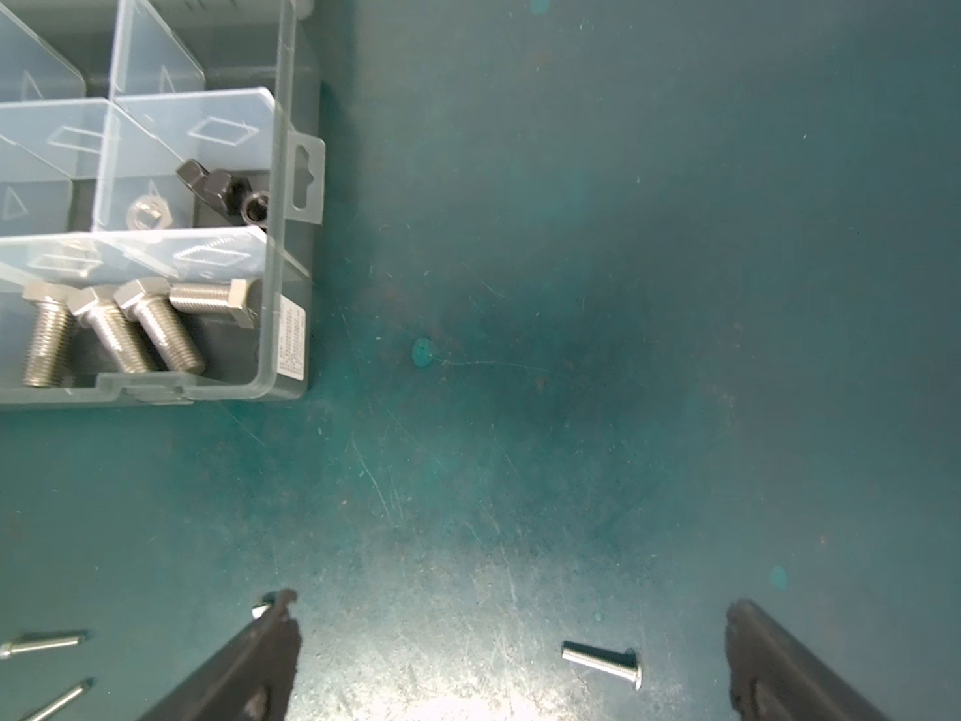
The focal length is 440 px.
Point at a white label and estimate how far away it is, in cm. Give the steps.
Pixel: (292, 319)
Opposite edges: (290, 377), (292, 302)
Apparent size = √((292 − 290)² + (377 − 302)²) = 75 px
Real size ≈ 3.5 cm
Depth = focal length × real size / apparent size = 440 × 3.5 / 75 = 20.5 cm
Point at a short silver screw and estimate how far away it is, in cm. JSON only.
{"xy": [145, 295], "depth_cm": 22.4}
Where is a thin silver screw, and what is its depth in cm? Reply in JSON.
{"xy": [631, 673], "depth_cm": 21.1}
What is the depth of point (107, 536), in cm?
23.0
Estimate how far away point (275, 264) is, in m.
0.201
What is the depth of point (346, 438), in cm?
23.6
